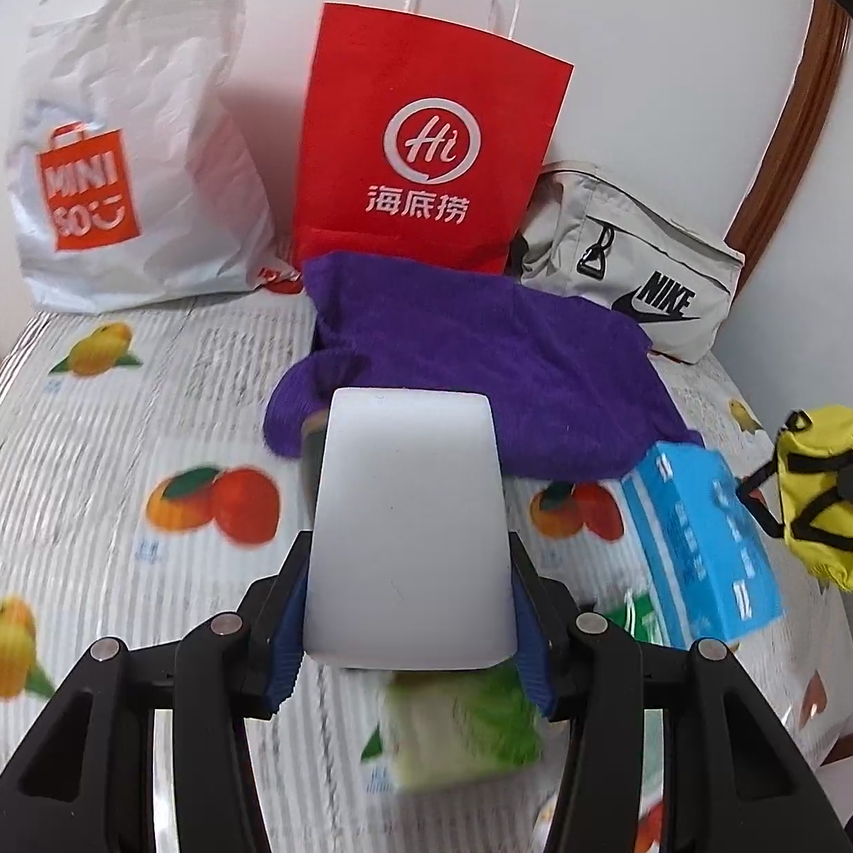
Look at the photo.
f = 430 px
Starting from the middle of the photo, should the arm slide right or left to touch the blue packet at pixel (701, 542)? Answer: Right.
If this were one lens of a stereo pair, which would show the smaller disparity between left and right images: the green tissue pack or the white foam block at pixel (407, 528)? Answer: The green tissue pack.
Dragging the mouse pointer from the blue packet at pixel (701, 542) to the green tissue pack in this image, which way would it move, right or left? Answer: Left.
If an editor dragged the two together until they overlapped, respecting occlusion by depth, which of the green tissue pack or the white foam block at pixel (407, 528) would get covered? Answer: The green tissue pack.
